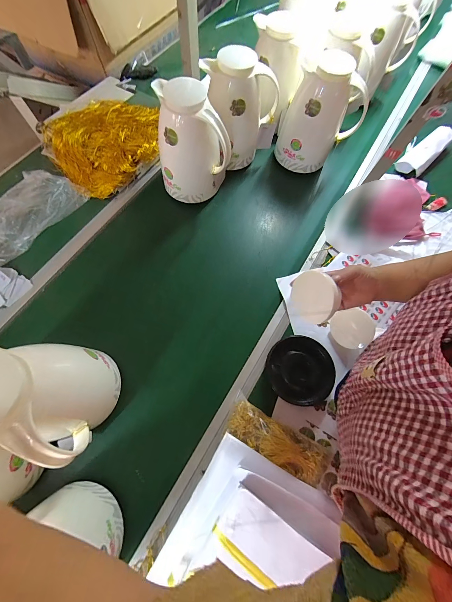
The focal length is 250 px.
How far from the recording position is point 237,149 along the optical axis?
81.1 centimetres

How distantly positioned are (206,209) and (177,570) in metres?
0.733

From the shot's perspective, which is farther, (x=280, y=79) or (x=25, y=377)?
(x=280, y=79)

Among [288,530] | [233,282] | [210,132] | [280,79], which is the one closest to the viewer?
[288,530]

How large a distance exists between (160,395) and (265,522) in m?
0.314

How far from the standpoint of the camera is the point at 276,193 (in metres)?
0.739

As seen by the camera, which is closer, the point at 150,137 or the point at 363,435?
the point at 363,435

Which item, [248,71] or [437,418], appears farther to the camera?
[248,71]

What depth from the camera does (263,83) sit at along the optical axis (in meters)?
0.581

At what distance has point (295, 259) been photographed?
2.183 ft

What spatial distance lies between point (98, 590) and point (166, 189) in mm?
731

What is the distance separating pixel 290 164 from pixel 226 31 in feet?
3.031

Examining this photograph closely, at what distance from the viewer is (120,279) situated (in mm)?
607

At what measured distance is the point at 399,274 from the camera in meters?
0.421

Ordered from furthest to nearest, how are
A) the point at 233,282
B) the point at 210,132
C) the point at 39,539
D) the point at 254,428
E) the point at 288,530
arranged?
the point at 233,282 > the point at 210,132 > the point at 254,428 > the point at 288,530 > the point at 39,539

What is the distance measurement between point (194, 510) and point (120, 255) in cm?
53.7

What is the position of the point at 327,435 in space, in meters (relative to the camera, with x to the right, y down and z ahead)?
(0.205, 0.269, 0.526)

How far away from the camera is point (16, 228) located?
59.8cm

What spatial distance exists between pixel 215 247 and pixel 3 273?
52.7 cm

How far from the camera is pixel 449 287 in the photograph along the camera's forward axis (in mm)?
301

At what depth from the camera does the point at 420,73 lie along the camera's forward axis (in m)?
0.984

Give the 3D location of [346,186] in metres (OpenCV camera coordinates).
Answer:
(0.376, -0.365, 0.773)

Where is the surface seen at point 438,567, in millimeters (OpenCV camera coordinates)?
(117, 147, 149)
